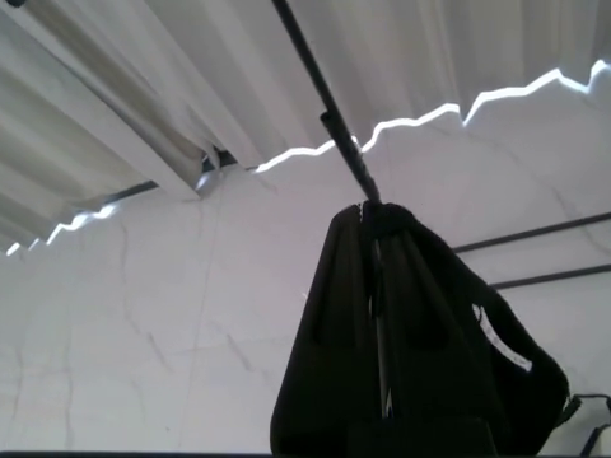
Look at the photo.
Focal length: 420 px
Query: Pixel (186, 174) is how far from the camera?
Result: 1921 millimeters
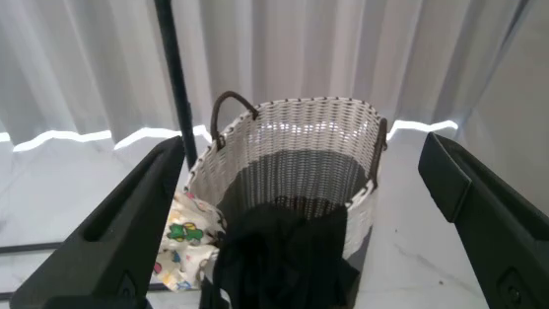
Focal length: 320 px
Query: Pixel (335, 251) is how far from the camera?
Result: 451 millimeters
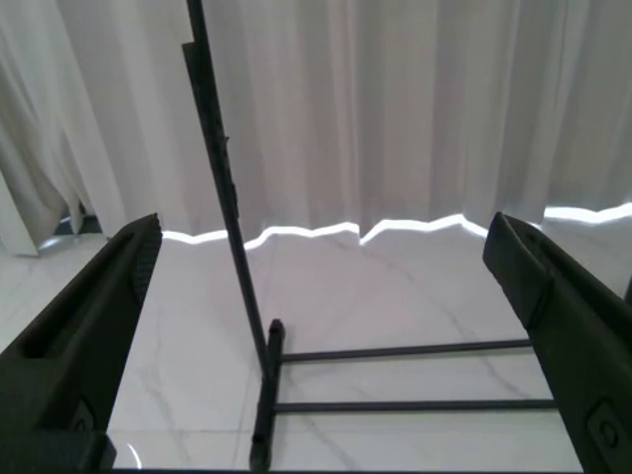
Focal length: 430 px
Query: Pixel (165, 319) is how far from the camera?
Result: 1208 millimeters
